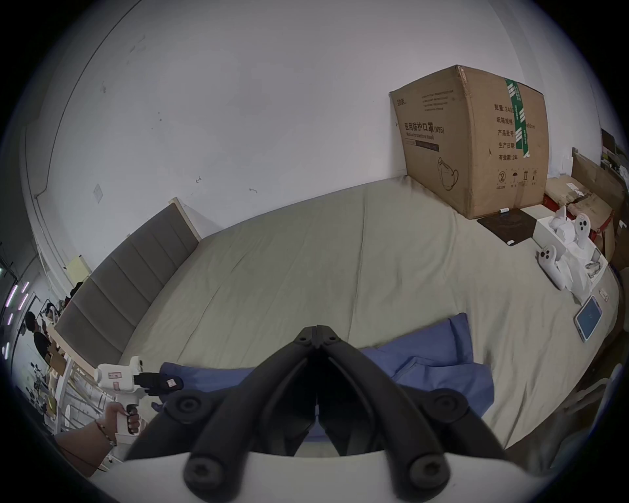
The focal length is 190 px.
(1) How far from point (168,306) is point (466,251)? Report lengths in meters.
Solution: 1.112 m
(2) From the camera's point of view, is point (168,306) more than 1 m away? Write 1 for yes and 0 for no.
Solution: 0
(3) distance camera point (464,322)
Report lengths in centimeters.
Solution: 25.7 cm
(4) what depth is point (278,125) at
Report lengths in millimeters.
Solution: 846 mm
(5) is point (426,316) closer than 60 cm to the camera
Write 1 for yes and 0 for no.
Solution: 1
